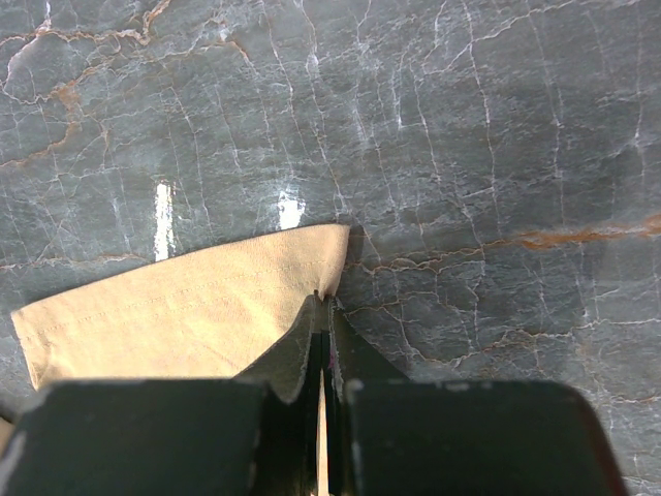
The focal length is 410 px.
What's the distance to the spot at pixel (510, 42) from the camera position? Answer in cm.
11.7 cm
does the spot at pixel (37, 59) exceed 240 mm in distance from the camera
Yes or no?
no
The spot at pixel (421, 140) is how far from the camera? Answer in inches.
5.1 in
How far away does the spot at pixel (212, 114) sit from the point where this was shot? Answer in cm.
15.0 cm
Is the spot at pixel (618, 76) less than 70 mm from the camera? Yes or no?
no
